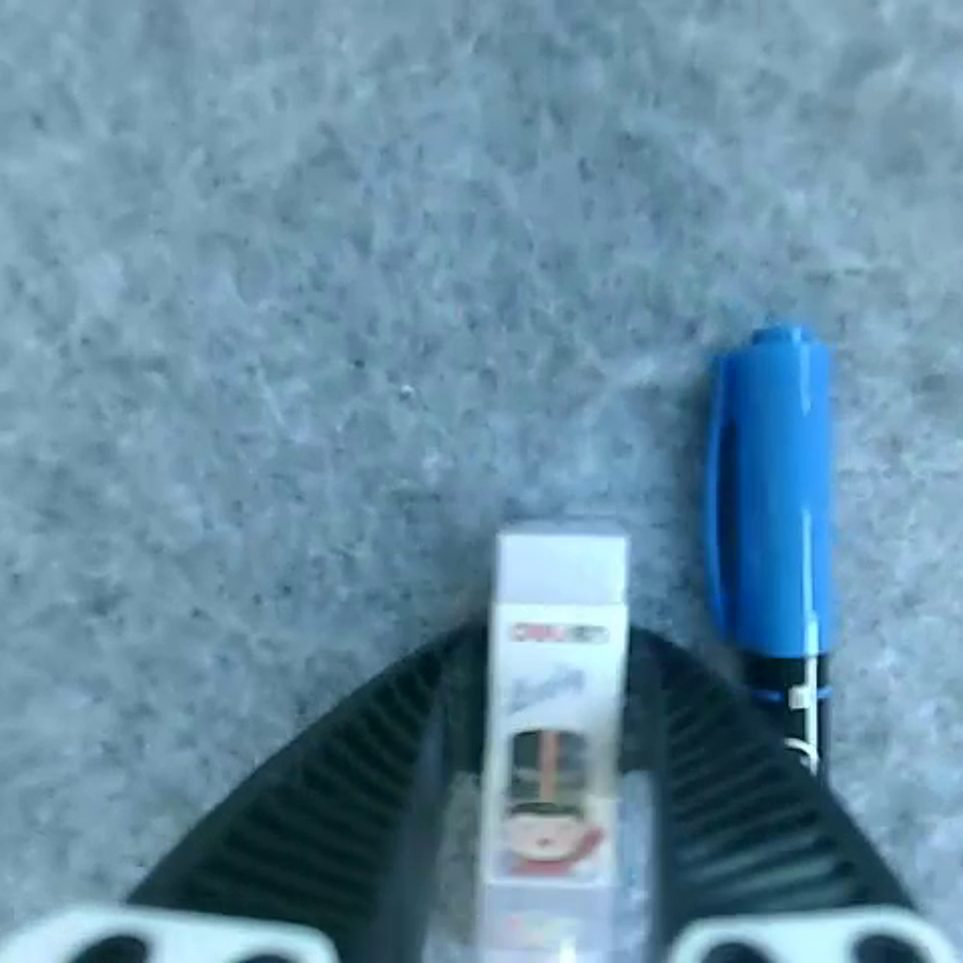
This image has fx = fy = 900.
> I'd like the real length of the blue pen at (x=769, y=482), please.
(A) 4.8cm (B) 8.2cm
(A) 4.8cm
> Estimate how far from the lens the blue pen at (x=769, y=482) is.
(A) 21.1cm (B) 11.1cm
(B) 11.1cm
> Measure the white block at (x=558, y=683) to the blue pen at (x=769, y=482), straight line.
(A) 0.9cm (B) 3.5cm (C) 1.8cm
(B) 3.5cm
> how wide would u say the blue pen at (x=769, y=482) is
1.6cm
